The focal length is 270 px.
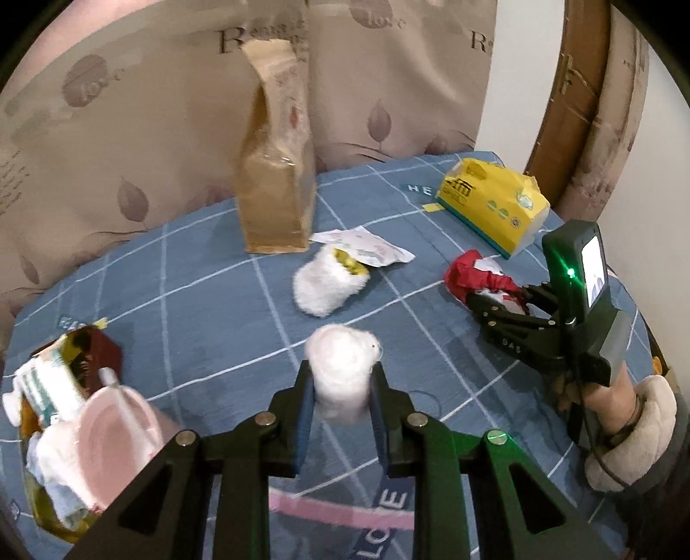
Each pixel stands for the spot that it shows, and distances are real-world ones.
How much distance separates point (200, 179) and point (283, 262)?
0.22 m

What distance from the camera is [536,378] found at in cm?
21.0

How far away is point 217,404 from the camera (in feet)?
0.65

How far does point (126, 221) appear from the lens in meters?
0.32

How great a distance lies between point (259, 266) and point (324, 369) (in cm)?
22.0

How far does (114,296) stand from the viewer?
0.873 ft

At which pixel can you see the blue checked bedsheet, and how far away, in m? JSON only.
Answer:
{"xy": [207, 327], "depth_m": 0.247}

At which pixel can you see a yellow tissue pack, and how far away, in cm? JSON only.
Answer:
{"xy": [492, 206], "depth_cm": 30.3}

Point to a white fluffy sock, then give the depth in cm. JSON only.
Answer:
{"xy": [324, 284], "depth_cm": 23.6}

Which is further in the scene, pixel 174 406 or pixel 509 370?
pixel 509 370

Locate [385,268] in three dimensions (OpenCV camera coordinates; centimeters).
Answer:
(5.2, -3.2, 29.8)

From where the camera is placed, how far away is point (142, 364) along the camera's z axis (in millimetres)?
216

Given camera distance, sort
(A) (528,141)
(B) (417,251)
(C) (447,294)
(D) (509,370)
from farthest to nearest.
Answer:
(A) (528,141)
(B) (417,251)
(C) (447,294)
(D) (509,370)

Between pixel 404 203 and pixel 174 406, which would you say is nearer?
pixel 174 406

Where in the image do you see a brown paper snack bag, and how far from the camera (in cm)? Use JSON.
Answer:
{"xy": [276, 172], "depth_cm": 22.8}

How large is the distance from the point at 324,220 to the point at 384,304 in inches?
5.98

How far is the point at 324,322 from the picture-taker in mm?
256

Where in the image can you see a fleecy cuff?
[654, 425]

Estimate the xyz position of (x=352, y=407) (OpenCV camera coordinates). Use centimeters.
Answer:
(0.5, 4.9, 10.9)

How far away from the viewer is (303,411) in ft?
0.28

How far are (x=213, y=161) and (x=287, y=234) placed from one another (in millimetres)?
195

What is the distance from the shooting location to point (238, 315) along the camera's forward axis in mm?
257

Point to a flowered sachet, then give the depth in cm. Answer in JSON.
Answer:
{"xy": [367, 247], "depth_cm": 26.1}
